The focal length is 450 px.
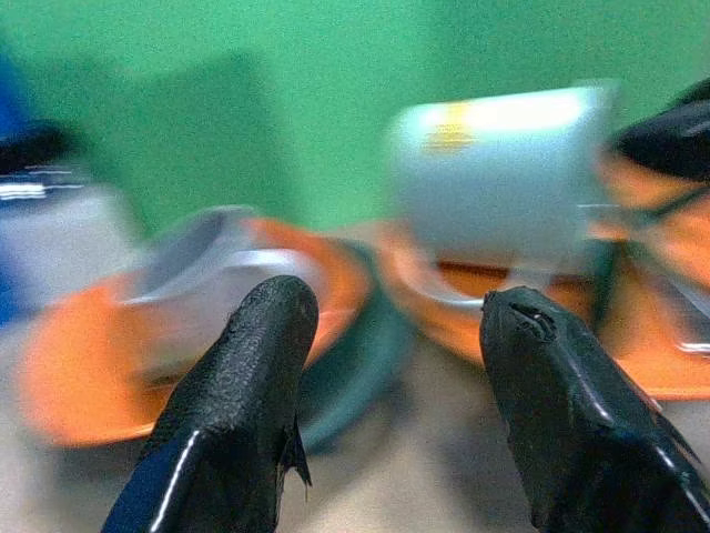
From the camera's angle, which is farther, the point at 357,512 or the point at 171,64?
the point at 171,64

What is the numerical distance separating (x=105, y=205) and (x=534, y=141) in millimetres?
362

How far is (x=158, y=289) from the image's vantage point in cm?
25.7

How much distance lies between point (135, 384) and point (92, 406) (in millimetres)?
32

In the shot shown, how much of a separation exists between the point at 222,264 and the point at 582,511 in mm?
193

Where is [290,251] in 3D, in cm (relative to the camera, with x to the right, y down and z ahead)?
(-4.8, -1.1, 31.1)

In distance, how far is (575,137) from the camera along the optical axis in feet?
0.559

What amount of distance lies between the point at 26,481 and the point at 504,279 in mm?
276

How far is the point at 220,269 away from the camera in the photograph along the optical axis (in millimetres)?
225

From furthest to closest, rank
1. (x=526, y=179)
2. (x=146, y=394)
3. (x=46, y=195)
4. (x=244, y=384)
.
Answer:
(x=46, y=195), (x=146, y=394), (x=526, y=179), (x=244, y=384)

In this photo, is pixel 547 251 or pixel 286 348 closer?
pixel 286 348

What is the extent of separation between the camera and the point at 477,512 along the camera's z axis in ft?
0.640

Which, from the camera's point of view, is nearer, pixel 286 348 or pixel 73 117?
pixel 286 348

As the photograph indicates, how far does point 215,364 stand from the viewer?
67mm

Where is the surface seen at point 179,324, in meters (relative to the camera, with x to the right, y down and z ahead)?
(-0.094, 0.030, 0.233)

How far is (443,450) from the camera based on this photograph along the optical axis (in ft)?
0.732

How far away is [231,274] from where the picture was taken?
0.745ft

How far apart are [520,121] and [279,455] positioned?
0.163 meters

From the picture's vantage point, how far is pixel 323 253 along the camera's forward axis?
28.7cm

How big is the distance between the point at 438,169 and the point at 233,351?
0.149m

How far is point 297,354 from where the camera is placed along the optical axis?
0.271ft

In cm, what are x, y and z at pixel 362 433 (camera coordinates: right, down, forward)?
(0.1, 8.8, 23.8)

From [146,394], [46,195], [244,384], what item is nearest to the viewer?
[244,384]
